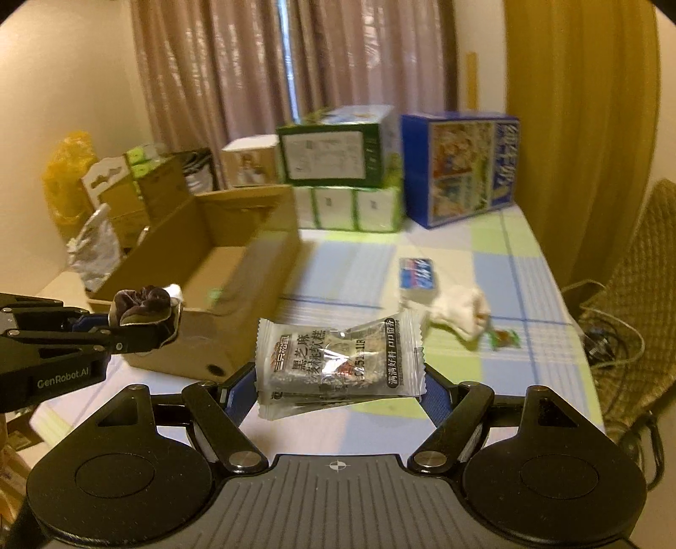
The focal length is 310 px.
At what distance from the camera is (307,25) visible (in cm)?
110.3

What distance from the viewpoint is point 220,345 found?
1.043ft

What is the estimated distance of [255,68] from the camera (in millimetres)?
1307

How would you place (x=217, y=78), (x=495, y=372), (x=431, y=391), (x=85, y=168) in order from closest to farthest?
(x=431, y=391), (x=495, y=372), (x=85, y=168), (x=217, y=78)

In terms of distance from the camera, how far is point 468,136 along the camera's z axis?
1.727 feet

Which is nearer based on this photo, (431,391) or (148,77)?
(431,391)

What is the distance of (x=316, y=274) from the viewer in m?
0.541

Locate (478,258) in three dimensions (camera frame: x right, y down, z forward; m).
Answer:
(0.255, -0.060, 0.531)

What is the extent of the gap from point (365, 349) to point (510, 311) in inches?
15.00

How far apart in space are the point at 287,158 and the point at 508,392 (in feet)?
1.800

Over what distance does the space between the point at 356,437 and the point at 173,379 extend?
256 millimetres

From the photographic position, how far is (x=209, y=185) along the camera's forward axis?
1612mm

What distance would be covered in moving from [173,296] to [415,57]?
1552mm

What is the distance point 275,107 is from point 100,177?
98.6 centimetres

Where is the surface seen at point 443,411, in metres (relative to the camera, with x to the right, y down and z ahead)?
(0.036, 0.041, 0.098)

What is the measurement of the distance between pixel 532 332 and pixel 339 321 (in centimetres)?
28.1

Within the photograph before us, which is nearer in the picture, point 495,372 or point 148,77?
point 495,372

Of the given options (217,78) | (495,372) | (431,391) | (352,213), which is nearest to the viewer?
(431,391)

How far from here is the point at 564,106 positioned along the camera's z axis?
20.42 inches

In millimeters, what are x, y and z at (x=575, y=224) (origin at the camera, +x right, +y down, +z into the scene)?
(684, -192, 701)

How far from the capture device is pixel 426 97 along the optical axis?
4.199ft

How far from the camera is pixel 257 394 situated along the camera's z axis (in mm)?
124
